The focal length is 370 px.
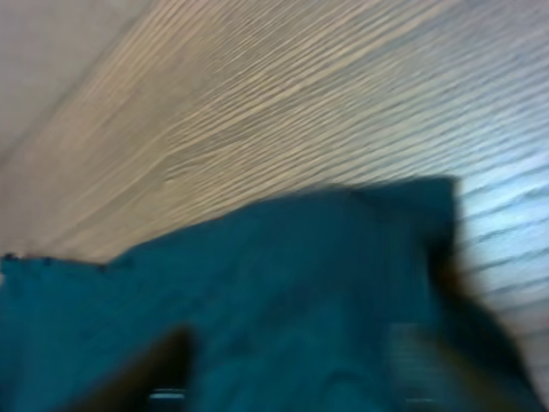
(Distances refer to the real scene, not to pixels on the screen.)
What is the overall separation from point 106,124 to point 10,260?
210 mm

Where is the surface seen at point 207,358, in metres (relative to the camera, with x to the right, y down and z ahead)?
(-0.044, 0.102, 0.251)

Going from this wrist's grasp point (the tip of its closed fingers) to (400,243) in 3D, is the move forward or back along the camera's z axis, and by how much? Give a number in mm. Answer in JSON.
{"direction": "forward", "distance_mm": 74}

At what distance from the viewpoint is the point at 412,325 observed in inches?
6.46

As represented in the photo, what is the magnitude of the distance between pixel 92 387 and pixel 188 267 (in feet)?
0.705

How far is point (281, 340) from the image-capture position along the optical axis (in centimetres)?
21.0

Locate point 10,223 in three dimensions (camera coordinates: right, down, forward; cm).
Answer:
(-35.4, 2.4, 51.4)

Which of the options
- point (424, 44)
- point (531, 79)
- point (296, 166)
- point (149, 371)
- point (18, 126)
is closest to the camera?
point (149, 371)

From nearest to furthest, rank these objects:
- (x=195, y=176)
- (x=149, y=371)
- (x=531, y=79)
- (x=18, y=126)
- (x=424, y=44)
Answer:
(x=149, y=371)
(x=531, y=79)
(x=424, y=44)
(x=195, y=176)
(x=18, y=126)

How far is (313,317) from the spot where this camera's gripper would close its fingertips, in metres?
0.107

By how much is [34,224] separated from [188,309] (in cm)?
30.4

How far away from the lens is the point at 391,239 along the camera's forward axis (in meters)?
0.172

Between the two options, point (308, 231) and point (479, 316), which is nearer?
point (479, 316)

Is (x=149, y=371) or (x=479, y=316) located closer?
(x=149, y=371)

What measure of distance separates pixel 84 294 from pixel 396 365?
308 millimetres

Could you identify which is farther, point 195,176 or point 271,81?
point 195,176

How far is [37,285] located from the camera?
0.420 meters

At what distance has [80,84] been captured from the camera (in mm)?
418

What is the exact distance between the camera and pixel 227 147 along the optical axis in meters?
0.262

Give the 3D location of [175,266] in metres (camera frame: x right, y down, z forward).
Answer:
(-0.074, 0.045, 0.282)

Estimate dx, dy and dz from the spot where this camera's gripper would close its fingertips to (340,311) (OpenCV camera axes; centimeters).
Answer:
(2.9, 1.9, 9.2)

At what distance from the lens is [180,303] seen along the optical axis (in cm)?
27.7

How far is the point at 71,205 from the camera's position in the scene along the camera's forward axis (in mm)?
406

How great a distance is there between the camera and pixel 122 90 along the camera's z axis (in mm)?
358

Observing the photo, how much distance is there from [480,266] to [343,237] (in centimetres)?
6.4

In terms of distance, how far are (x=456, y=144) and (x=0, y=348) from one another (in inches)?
22.59

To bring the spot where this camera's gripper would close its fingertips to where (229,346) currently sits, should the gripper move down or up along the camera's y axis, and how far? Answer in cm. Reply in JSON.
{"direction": "down", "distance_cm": 5.5}
